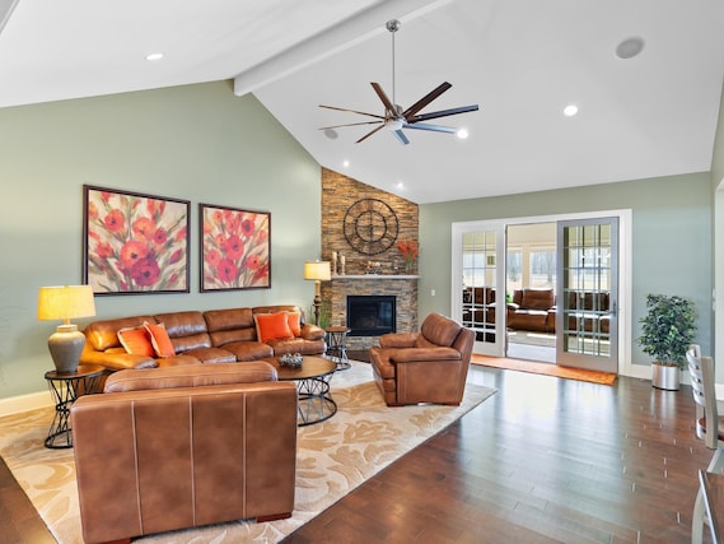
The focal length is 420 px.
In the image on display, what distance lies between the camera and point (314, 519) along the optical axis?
240cm

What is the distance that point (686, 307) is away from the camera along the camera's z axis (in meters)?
5.36

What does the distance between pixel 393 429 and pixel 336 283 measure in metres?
4.07

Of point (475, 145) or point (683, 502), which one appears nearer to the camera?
point (683, 502)

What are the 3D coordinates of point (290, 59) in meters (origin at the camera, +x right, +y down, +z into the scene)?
(-0.86, -2.55, 4.97)

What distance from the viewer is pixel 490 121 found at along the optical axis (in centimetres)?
538

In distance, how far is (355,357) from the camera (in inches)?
278

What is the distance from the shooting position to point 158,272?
5.29 m

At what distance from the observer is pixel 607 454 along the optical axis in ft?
11.0

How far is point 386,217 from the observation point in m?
8.01

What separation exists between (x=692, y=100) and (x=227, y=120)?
5.69m

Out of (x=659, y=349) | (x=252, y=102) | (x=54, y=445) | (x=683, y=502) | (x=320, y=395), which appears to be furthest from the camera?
(x=252, y=102)

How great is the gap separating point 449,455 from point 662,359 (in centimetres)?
383

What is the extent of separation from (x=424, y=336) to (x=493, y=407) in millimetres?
1182

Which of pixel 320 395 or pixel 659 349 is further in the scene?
pixel 659 349

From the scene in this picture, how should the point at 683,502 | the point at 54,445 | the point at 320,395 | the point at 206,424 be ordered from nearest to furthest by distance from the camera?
1. the point at 206,424
2. the point at 683,502
3. the point at 54,445
4. the point at 320,395

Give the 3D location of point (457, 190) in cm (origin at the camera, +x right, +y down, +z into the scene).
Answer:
(166, -142, 729)

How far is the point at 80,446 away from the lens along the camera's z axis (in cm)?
194

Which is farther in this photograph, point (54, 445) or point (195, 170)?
point (195, 170)

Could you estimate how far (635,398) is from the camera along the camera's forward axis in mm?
4890

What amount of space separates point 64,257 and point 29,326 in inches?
30.6

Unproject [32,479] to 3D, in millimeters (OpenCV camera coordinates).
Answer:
(-2276, 1432, 2821)

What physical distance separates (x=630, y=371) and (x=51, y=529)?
6649 millimetres
